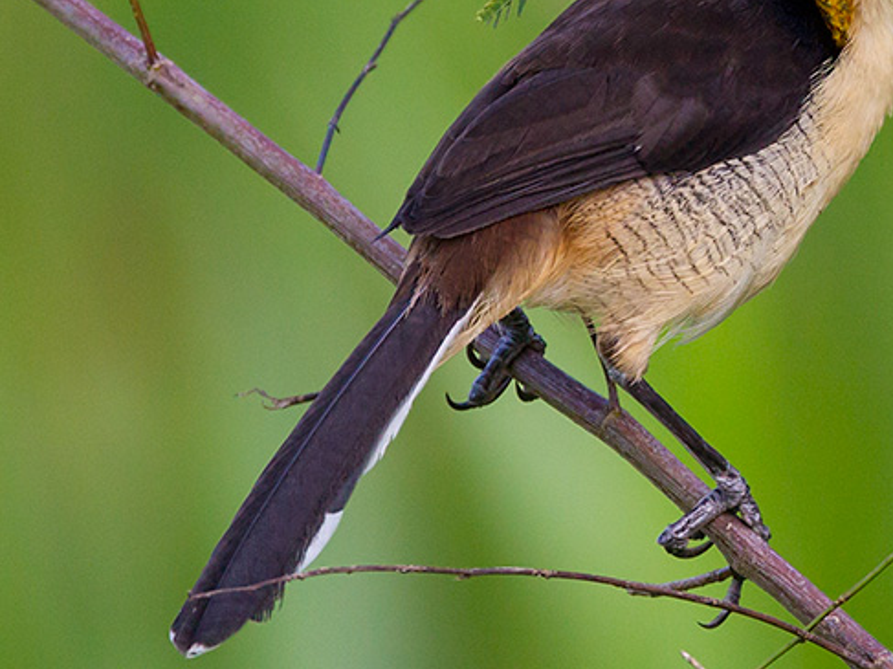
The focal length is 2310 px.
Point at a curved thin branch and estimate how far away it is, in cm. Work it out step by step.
Location: (558, 574)
Edge pixels: (189, 596), (860, 662)
Apparent span = √((860 - 189)² + (662 - 596)²) = 674 px
True span ≈ 11.8 cm
Depth = focal length × true span / apparent span = 2310 × 11.8 / 674 = 40.4 cm
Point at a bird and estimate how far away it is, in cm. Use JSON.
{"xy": [624, 186], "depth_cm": 49.8}
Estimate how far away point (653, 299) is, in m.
0.500
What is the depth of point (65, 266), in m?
0.508
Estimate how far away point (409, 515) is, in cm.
50.2
